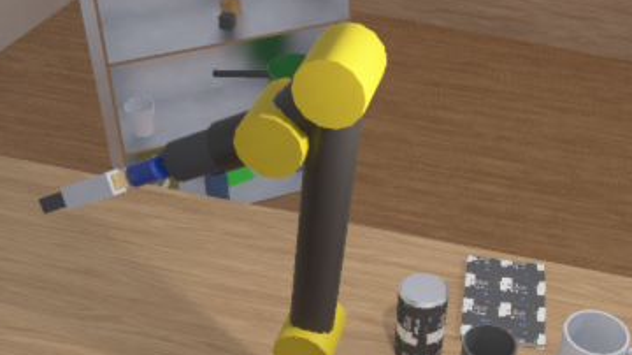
How much distance separates the camera from the spot at pixel [278, 50]?
A) 15 feet
B) 9 feet
Answer: B
Can you tell how far the spot at pixel [464, 283] is from the camera?
A) 2 feet
B) 4 feet
C) 1 foot
Answer: B
Depth of the spot at pixel [462, 311] from the viewer?
A) 3 feet
B) 4 feet
Answer: B
Under 7.8 feet from the camera, the spot at pixel [111, 283]?
A) No
B) Yes
Answer: B
How far off is the spot at pixel [517, 271] from the spot at pixel [278, 50]?
A) 5 feet
B) 1 foot
C) 3 feet
Answer: A
What is the Euclidean distance between the spot at pixel [534, 333] and the spot at pixel [111, 283]?
A) 3 feet
B) 8 feet
C) 5 feet
D) 2 feet
Answer: D
